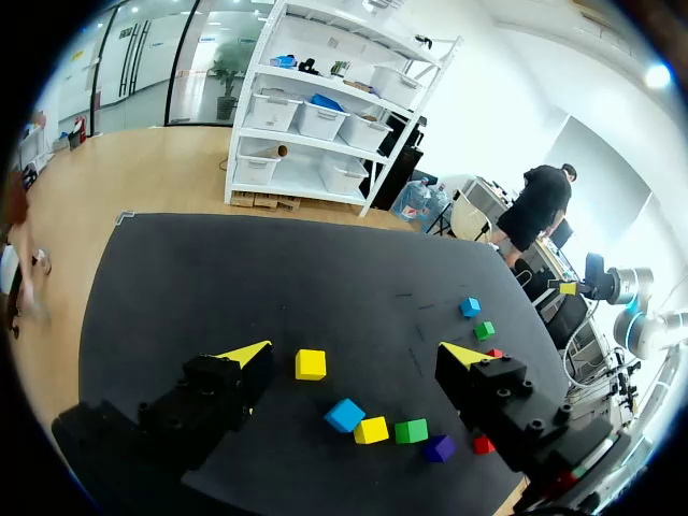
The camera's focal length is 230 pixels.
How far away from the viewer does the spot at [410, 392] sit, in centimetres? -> about 28.3 centimetres
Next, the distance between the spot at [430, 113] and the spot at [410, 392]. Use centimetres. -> about 262.3 centimetres
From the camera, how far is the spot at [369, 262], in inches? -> about 17.1 inches
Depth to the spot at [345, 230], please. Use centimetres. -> about 47.0 centimetres
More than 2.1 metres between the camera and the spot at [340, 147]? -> no
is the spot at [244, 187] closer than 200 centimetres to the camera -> yes
